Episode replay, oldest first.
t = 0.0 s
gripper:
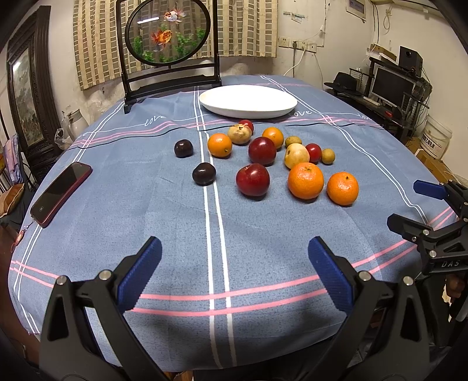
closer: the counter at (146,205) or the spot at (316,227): The spot at (316,227)
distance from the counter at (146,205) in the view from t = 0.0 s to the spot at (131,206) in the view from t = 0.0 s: 2.3cm
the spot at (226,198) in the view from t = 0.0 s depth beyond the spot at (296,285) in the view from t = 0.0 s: 9.2cm
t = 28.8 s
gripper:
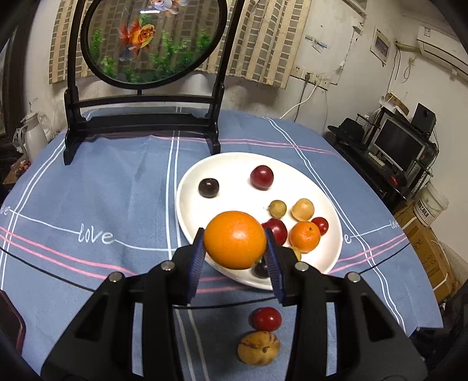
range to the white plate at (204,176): 28.5cm
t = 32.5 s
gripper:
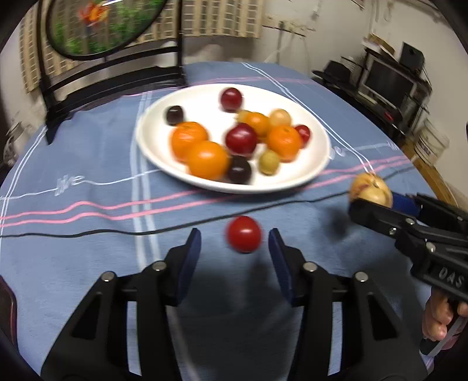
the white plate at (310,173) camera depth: 16.2cm
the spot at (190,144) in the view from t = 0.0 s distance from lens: 27.8cm
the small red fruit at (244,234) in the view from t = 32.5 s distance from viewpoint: 13.1cm
